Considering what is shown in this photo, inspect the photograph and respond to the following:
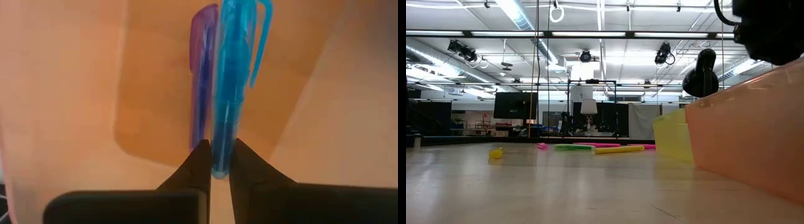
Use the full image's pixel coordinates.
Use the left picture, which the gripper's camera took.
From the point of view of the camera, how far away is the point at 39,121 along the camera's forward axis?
0.468 feet

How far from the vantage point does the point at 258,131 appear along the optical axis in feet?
0.414

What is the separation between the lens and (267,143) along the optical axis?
129 mm

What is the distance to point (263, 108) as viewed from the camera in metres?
0.120

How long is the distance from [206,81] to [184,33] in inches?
1.12

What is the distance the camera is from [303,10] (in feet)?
0.325

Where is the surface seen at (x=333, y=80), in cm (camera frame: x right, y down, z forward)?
(7.5, -1.8, 11.0)

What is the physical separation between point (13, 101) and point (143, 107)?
0.307 ft

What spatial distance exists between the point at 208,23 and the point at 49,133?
0.136 metres

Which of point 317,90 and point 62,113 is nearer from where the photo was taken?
point 317,90

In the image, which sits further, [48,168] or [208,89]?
[48,168]

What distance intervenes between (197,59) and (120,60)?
0.047 metres

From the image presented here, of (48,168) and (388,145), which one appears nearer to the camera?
(388,145)

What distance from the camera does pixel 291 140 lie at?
127 mm

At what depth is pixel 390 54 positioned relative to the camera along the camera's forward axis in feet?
0.338

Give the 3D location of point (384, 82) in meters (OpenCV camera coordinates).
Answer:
(0.102, -0.017, 0.109)

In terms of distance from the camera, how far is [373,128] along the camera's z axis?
11.9cm
